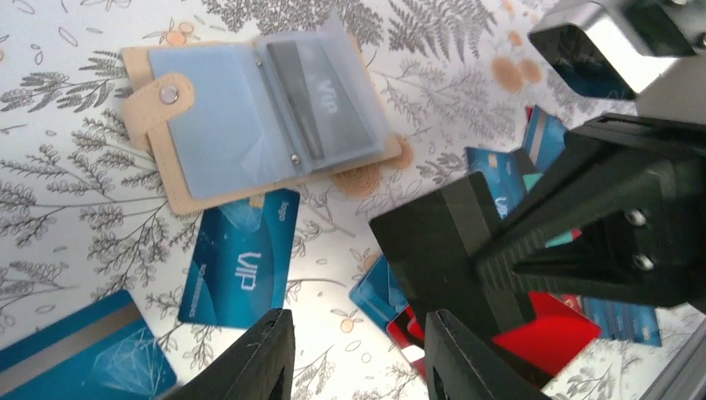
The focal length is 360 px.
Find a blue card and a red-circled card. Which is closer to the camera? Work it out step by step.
Blue card: at (236, 279), depth ≈ 20.1 cm
Red-circled card: at (405, 332), depth ≈ 22.9 cm
Compare the depths: 20.1 < 22.9
Closer to the camera: blue card
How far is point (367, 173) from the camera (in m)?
0.259
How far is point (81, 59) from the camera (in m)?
0.199
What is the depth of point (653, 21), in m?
0.118
